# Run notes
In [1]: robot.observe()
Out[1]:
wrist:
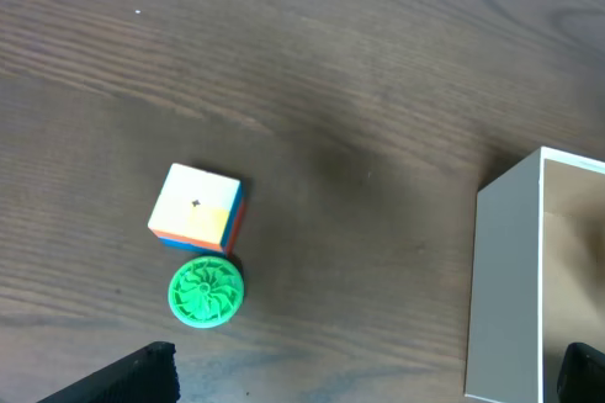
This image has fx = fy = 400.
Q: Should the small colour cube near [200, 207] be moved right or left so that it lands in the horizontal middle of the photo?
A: Right
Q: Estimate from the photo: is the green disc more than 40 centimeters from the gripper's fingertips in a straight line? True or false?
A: False
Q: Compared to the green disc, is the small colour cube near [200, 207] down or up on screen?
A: Up
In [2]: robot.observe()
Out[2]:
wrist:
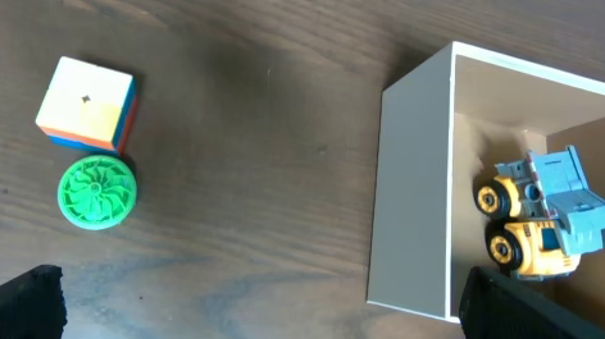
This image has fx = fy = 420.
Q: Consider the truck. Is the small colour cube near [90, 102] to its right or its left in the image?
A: Left
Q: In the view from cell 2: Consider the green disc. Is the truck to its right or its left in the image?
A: Right
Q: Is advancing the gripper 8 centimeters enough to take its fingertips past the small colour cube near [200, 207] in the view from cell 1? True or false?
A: False
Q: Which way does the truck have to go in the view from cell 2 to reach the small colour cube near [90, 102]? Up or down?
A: Up
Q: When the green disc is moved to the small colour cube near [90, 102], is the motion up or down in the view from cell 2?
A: Up
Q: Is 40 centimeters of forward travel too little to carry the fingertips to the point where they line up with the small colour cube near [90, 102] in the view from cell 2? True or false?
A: False
